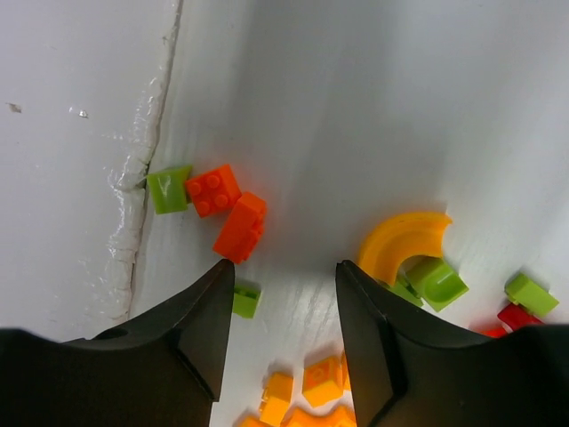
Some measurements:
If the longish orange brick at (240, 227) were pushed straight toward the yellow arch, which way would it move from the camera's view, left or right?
Right.
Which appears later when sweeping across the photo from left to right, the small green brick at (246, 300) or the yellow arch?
The yellow arch.
